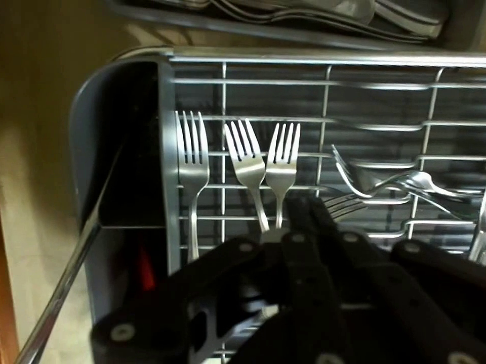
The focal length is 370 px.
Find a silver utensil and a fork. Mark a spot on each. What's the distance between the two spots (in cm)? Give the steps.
Silver utensil: pixel (248, 165), depth ≈ 33.0 cm
Fork: pixel (190, 135), depth ≈ 31.8 cm
Offset across the image ≈ 5.6 cm
Depth offset = 33.0 - 31.8 = 1.2 cm
Distance = √(offset across the image² + depth offset²) = √(5.6² + 1.2²) = 5.7 cm
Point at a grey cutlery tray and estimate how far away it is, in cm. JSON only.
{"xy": [298, 34], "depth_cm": 30.8}
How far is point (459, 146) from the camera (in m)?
0.335
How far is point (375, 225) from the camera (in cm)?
36.0
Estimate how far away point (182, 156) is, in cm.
32.0
